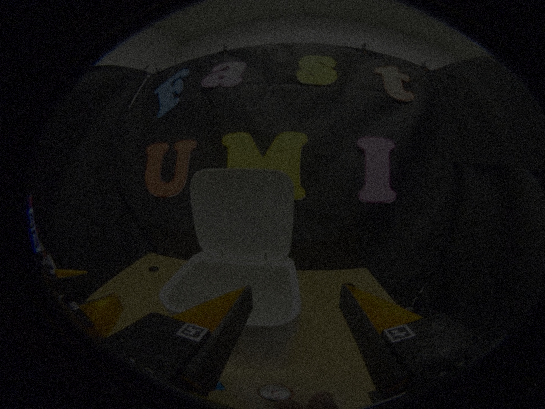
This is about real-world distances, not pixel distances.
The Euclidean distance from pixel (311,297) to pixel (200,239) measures 47.6 centimetres.
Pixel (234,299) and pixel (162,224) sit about 84.3 centimetres from each other.
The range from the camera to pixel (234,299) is 11.9 centimetres.
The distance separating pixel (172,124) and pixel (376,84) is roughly 103.0 centimetres.
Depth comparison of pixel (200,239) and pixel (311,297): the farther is pixel (311,297).
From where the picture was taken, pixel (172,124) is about 73.3 centimetres away.
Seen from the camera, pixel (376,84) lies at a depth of 56.6 centimetres.
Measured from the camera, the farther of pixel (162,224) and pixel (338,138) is pixel (162,224).
